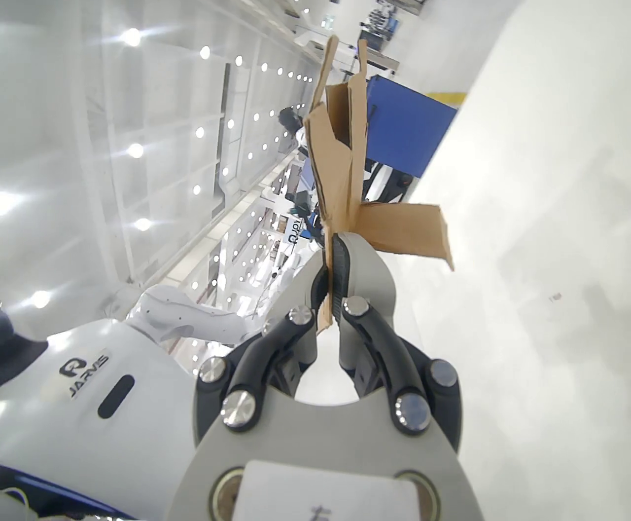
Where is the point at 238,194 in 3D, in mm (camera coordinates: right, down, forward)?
(-2413, -1592, 6764)

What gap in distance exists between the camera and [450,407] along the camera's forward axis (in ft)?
0.203

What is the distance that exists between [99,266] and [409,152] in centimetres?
491.8

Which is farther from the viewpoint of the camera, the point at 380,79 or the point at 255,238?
the point at 255,238

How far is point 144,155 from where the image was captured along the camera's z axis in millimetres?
3994

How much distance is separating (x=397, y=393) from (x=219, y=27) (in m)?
6.310

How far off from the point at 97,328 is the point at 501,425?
617 millimetres

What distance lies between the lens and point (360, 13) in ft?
17.399

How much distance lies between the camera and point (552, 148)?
287 millimetres

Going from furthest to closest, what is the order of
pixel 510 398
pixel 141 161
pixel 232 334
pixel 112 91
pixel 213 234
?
pixel 213 234 → pixel 141 161 → pixel 112 91 → pixel 232 334 → pixel 510 398

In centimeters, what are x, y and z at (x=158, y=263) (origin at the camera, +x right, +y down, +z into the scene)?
(-374.2, 30.4, 522.9)

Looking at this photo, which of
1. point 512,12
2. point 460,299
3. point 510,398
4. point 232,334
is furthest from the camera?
point 512,12

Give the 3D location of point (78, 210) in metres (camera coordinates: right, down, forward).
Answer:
(-3.571, -0.572, 3.179)

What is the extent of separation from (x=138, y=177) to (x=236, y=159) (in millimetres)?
2811

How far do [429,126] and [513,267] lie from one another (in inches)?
51.35

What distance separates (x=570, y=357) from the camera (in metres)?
0.200

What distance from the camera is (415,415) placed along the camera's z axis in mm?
55

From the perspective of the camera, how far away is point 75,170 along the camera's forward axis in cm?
299.3

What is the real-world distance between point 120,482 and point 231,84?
6605 millimetres

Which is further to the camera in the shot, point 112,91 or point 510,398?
point 112,91

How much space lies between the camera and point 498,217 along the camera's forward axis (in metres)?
0.339

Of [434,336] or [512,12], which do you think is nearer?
[434,336]

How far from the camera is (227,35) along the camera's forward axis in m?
4.488
